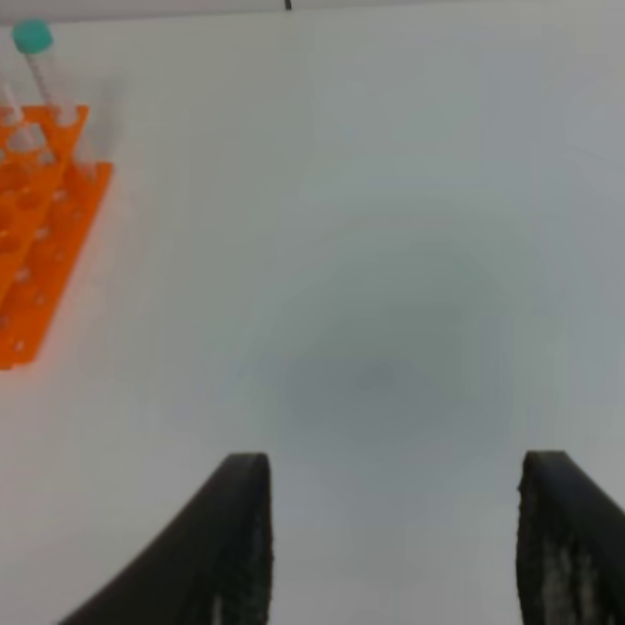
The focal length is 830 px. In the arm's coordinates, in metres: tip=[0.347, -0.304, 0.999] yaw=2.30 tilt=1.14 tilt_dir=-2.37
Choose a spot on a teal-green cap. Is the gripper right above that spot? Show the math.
Teal-green cap: at (30, 33)
Spot straight below the gripper: below the picture
Error right in the picture: about -0.191 m
Error up in the picture: about 0.367 m
Picture right, in the arm's axes = (cos(yaw), sin(yaw)) = (cos(2.30), sin(2.30)) = (-0.666, 0.746)
Picture up, in the arm's axes = (-sin(yaw), cos(yaw)) = (-0.746, -0.666)
Move = error right * picture right + error up * picture up = -0.191 * (-0.666, 0.746) + 0.367 * (-0.746, -0.666) = (-0.147, -0.387) m
Goal = tip + move = (0.347, -0.304) + (-0.147, -0.387) = (0.200, -0.691) m
Length of the move = sqrt((-0.147)^2 + (-0.387)^2) = 0.414 m
Lined up (within 0.02 m)? 0.414 >= 0.02, so no
